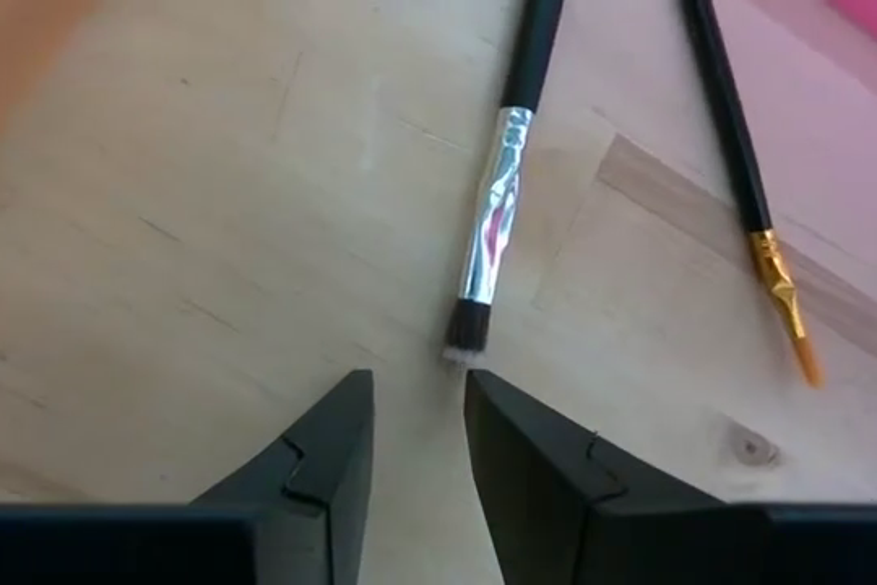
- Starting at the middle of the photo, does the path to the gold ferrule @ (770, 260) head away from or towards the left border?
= away from
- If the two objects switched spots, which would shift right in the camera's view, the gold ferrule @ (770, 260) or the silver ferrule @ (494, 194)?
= the silver ferrule
